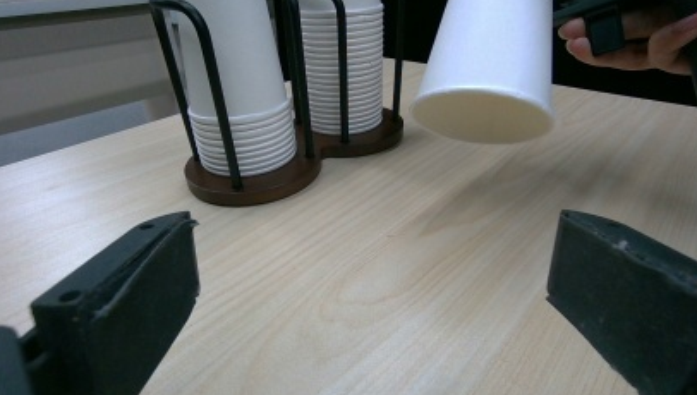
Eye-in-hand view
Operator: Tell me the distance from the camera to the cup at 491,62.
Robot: Approximately 18.1 centimeters
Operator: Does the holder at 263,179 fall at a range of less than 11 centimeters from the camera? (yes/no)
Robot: No
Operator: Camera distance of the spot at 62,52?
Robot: Approximately 128.0 centimeters
